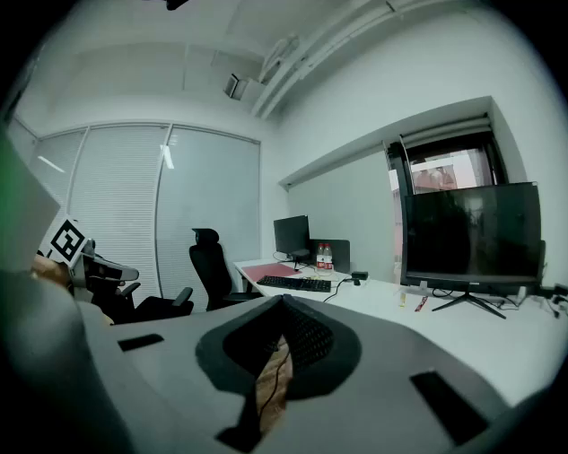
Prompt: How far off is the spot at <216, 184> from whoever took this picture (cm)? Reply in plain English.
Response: Looks like 137 cm.

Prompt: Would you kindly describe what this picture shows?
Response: It is a wide-angle view of a white-walled office with monitors and a keyboard on a white desk, black office chairs, and part of a gripper in the foreground.

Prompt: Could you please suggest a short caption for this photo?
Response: Office desk seen from a gripper camera

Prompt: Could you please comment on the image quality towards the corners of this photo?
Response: The corners are dark and the view is curved, as is typical of a wide-angle fisheye lens.

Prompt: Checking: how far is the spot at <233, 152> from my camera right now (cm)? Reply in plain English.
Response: 149 cm from the camera.

